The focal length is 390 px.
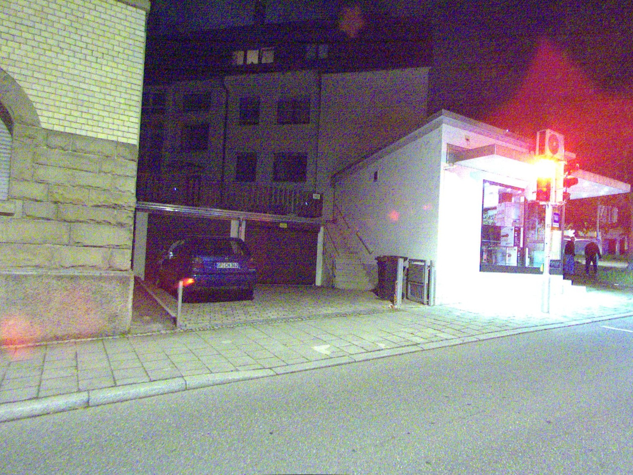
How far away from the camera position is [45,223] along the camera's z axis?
5.04m

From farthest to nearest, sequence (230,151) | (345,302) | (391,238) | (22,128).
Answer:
(230,151), (391,238), (345,302), (22,128)

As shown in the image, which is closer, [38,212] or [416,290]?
[38,212]

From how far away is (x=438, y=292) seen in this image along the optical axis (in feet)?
29.7

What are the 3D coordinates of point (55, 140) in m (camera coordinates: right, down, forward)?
(-3.45, -1.23, 5.09)

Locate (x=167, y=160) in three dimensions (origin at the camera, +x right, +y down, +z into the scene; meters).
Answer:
(-7.49, -3.73, 19.52)

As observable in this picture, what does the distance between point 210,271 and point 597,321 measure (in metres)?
7.74

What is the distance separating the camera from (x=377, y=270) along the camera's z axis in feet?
32.7

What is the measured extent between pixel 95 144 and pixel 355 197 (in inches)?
385

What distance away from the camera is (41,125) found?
16.5 feet

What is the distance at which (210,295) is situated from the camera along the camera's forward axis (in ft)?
29.4

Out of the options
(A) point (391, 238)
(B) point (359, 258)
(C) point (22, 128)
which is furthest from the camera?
(B) point (359, 258)

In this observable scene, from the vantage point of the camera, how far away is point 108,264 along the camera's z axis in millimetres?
5436

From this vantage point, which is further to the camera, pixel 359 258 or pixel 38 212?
pixel 359 258

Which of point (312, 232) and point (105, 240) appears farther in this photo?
point (312, 232)

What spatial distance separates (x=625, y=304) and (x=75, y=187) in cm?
1183

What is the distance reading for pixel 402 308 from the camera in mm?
8005

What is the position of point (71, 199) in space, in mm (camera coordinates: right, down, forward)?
(-3292, -492, 5179)

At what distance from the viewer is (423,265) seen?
908cm

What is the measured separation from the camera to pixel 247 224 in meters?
13.0

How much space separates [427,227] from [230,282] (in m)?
4.73

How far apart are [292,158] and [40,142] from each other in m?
14.2

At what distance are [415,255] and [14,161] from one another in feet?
26.7
